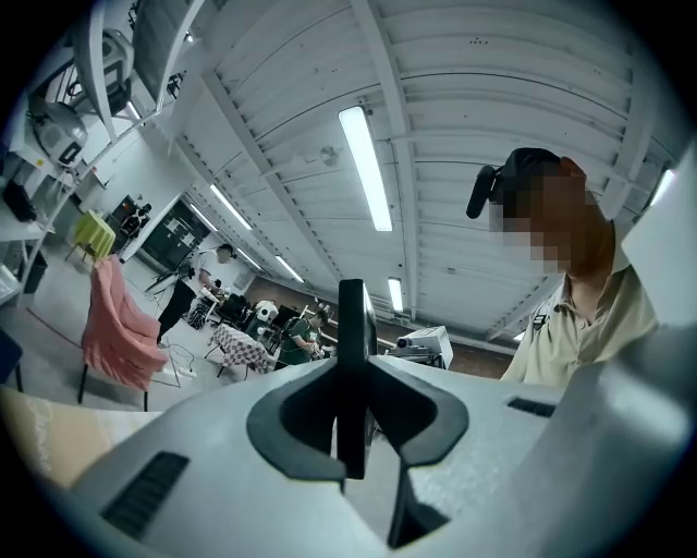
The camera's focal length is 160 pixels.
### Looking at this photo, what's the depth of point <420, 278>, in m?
About 2.87 m

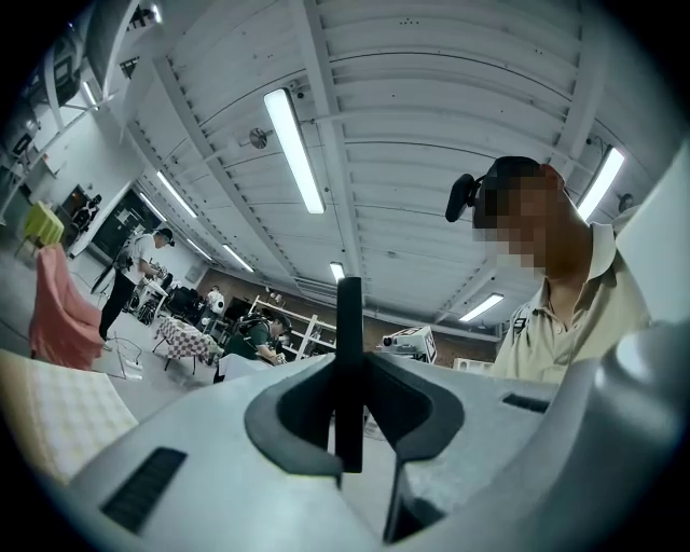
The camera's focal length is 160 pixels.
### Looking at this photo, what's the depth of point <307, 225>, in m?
About 2.62 m

